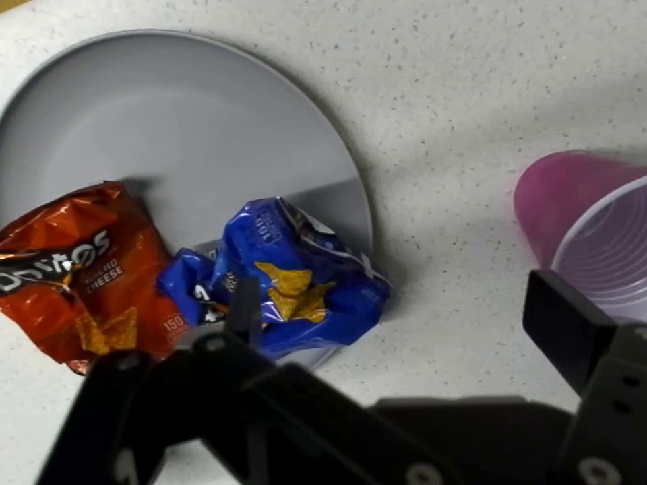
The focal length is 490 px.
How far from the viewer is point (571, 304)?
136mm

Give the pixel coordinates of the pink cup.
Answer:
(566, 195)

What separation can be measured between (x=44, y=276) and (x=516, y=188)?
29.5 cm

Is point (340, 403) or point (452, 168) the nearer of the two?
point (340, 403)

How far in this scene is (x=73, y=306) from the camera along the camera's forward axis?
311 millimetres

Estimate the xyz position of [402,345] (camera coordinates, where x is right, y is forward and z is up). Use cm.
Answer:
(5.7, 36.1, -7.5)

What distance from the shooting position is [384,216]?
325 millimetres

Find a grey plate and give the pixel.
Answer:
(168,127)

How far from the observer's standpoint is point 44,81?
0.295 meters

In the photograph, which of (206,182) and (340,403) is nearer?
(340,403)

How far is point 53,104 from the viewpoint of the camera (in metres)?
0.303

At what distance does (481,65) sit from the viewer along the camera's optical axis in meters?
0.287

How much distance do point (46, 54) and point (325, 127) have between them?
0.182 meters

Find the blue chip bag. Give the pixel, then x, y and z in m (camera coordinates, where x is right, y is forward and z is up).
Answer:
[331, 303], at (0.004, 0.303, -0.037)

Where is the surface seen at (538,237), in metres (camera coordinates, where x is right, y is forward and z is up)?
(0.102, 0.239, 0.002)

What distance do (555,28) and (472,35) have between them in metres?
0.044

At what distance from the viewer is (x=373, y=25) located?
28.2 centimetres

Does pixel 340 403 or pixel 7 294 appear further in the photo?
pixel 7 294

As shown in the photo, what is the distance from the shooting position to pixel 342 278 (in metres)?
0.291

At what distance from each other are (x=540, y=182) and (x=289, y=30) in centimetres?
16.5
